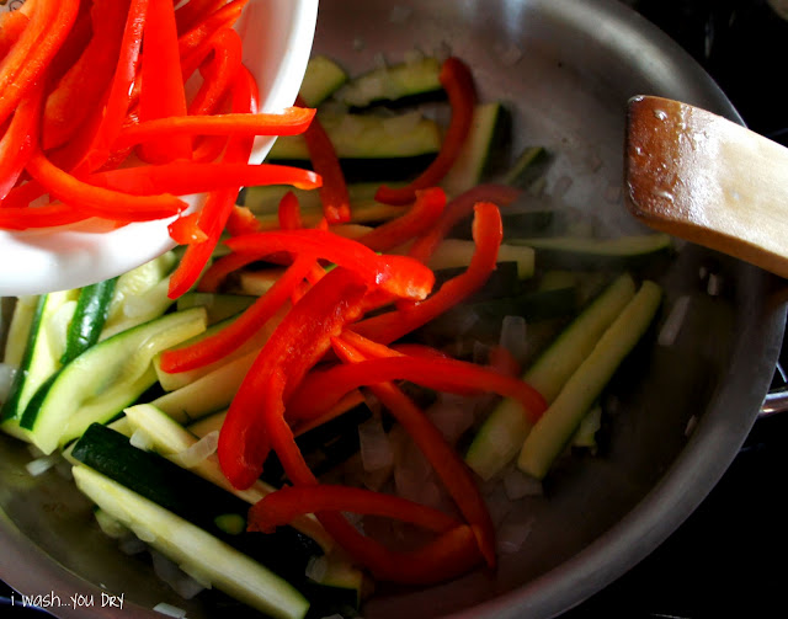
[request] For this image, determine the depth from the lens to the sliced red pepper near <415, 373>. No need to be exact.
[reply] About 34 cm.
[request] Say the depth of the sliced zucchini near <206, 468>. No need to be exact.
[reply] About 34 cm from the camera.
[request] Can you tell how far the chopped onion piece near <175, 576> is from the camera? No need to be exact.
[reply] Approximately 33 cm.
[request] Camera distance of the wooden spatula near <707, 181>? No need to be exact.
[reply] Close to 31 cm.
